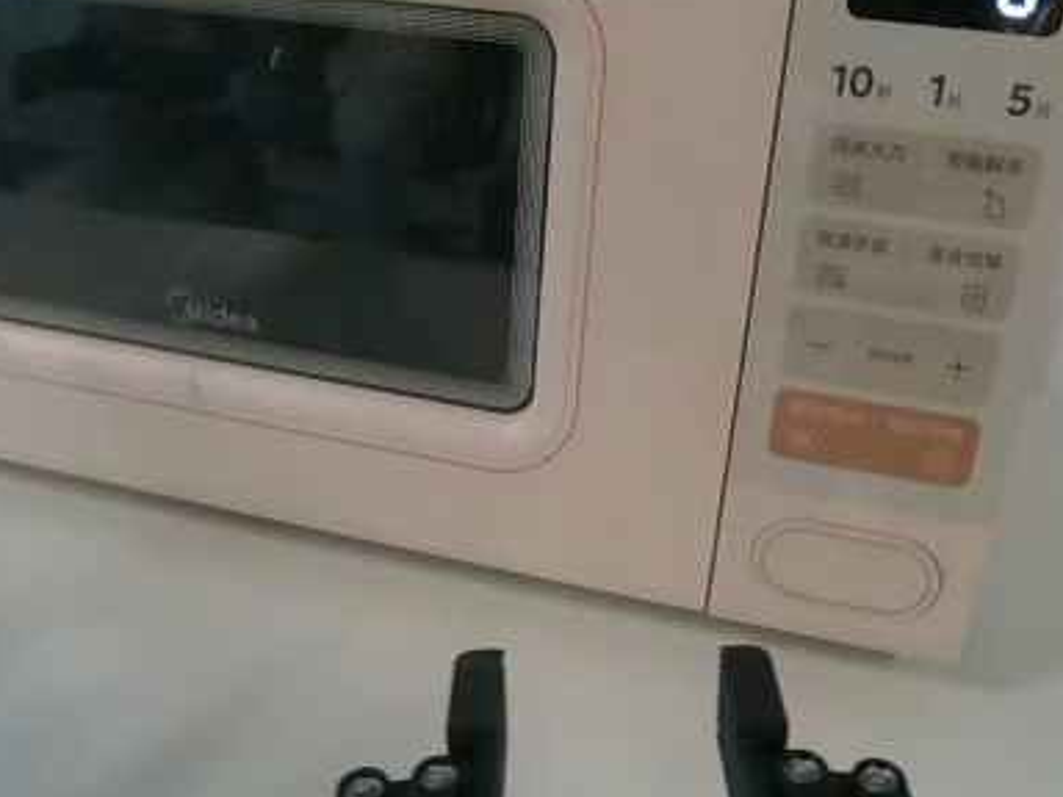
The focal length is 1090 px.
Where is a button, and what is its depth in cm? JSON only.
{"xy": [842, 568], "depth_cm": 33.8}
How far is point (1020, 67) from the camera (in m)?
0.28
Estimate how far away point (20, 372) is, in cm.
39.4
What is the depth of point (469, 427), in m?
0.35
